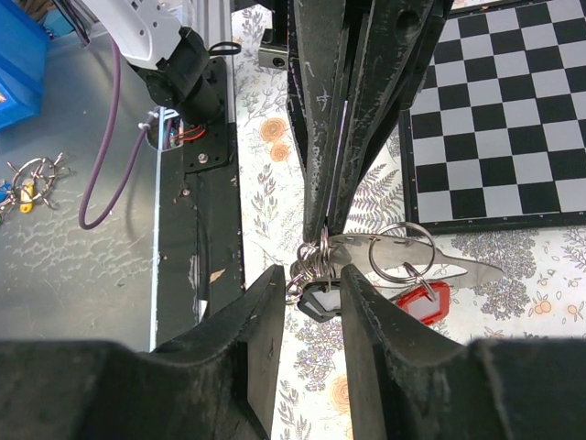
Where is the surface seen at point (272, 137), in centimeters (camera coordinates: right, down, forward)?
(-2.8, -11.6, 56.3)

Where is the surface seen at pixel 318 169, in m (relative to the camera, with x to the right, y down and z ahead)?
(0.009, -0.018, 0.142)

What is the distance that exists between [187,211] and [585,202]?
48.0 centimetres

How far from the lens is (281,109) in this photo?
22.70 inches

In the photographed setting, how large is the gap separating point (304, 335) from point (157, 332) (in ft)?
0.632

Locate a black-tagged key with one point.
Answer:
[318, 301]

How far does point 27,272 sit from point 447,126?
630 mm

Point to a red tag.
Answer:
(425,303)

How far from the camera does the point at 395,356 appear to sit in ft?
0.210

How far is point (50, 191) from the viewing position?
65.5cm

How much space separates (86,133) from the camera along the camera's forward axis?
680mm

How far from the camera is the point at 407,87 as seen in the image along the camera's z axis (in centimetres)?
17.8

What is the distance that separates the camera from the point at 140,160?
62.1 centimetres

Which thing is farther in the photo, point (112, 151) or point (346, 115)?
point (112, 151)

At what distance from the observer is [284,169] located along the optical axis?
53.9 centimetres

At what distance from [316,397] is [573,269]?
302 millimetres

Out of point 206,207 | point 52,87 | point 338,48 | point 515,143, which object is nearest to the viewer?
point 338,48

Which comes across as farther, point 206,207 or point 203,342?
point 206,207

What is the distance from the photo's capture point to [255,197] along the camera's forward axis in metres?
0.537
